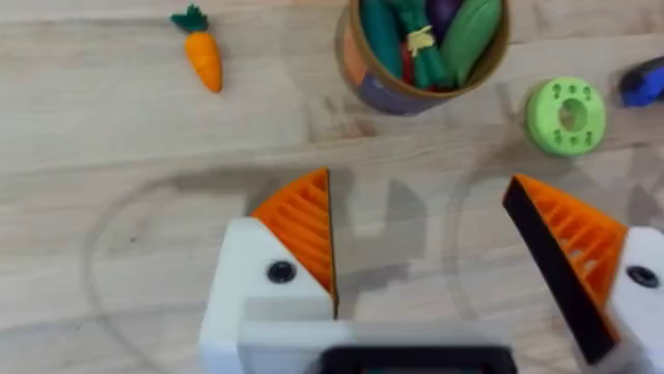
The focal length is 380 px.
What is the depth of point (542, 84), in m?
0.44
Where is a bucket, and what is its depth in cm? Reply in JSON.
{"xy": [386, 92], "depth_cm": 35.4}
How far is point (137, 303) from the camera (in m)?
0.35
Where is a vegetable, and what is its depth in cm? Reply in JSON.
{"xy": [201, 50], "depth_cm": 37.0}
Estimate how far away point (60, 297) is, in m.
0.34
